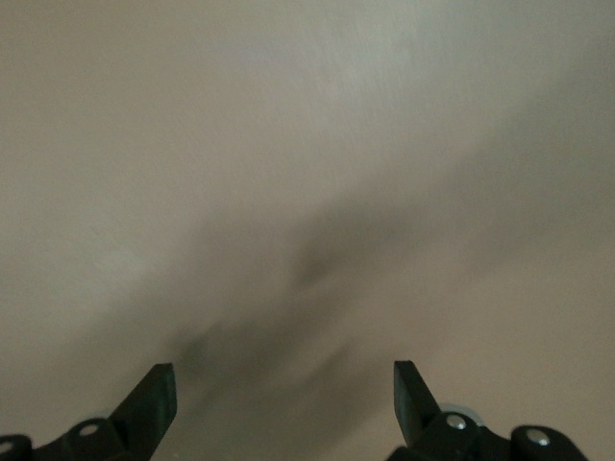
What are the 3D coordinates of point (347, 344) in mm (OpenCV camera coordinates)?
(23, 69, 228)

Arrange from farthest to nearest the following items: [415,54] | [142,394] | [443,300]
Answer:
[443,300] → [415,54] → [142,394]

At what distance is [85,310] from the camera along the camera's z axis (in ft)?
0.755

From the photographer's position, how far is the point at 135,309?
22.9cm

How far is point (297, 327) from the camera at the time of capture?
0.227 metres

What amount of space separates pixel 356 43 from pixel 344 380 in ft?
0.648

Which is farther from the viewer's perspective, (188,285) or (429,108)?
(188,285)

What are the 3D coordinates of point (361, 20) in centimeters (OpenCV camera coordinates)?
(2.8, -11.3, 19.7)

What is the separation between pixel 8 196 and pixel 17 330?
0.086 meters

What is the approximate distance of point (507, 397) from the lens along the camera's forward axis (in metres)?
0.231

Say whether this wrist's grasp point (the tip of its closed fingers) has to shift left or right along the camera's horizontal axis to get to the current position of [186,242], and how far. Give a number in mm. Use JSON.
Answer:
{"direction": "left", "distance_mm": 62}

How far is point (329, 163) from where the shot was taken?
0.210 m

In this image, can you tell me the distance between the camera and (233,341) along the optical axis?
23.0 centimetres

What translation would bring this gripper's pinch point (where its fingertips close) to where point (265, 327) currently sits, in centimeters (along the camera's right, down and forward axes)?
(-1.6, -0.1, 6.4)

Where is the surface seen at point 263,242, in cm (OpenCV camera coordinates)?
(-2.7, 0.6, 21.9)

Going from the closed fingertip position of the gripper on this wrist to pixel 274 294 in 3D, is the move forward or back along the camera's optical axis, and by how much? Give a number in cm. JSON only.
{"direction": "forward", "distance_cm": 6.0}

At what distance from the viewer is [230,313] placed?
8.94 inches

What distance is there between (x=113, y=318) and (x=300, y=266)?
0.122m

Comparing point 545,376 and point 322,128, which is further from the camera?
point 545,376

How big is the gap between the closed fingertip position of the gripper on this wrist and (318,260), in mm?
72

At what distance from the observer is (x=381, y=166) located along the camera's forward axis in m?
0.210

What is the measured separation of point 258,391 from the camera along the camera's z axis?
235mm

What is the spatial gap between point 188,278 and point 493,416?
21.0 cm

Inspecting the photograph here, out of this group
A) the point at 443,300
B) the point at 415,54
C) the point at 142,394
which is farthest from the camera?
the point at 443,300

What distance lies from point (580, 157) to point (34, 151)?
12.29 inches

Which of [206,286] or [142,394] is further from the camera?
[206,286]

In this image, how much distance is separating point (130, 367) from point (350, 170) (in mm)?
185
